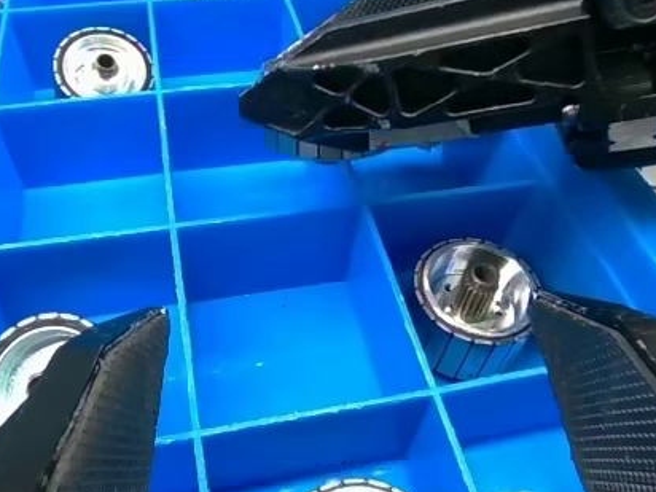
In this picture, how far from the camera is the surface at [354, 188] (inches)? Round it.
9 in.
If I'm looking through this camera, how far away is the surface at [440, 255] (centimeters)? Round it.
18 cm.
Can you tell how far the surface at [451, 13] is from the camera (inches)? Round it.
5 in.
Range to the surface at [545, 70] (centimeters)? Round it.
13 cm.
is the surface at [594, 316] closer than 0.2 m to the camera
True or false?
True.
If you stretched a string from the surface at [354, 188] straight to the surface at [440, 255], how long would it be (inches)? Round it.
2 in.
